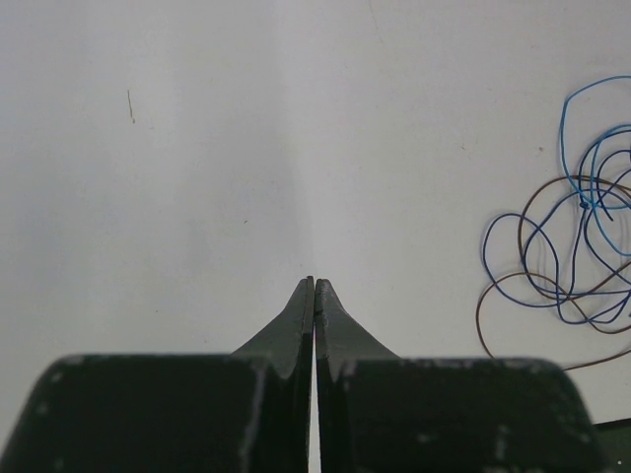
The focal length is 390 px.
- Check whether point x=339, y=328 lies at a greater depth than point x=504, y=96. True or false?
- False
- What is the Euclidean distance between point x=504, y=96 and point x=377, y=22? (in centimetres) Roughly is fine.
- 12 centimetres
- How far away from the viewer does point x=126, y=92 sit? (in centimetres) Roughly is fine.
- 29 centimetres
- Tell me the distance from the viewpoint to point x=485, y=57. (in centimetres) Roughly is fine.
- 32 centimetres
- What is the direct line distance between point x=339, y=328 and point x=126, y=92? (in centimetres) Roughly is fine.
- 28 centimetres
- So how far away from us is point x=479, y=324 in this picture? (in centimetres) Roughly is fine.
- 33 centimetres
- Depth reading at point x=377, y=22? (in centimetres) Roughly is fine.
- 31 centimetres
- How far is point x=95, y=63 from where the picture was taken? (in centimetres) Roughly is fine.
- 29 centimetres
